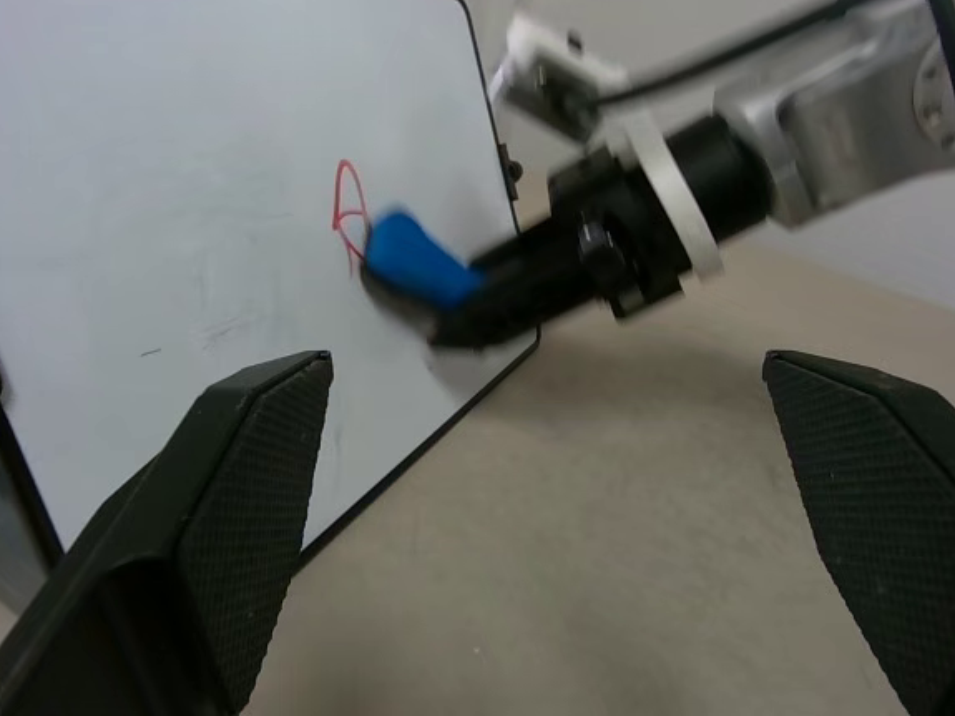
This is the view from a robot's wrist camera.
Prompt: How much does the eraser seen at (417, 263) measure along its longest side, in cm? Round it. Answer in a sentence.
Response: My estimate is 5 cm.

Prompt: Is the eraser seen at (417, 263)'s width under 4 cm? Return a boolean.
Response: True

Prompt: How far is the drawings seen at (349, 206) from me, looking through this camera, in cm? Round it. Tell me briefly.
Response: Maybe 25 cm.

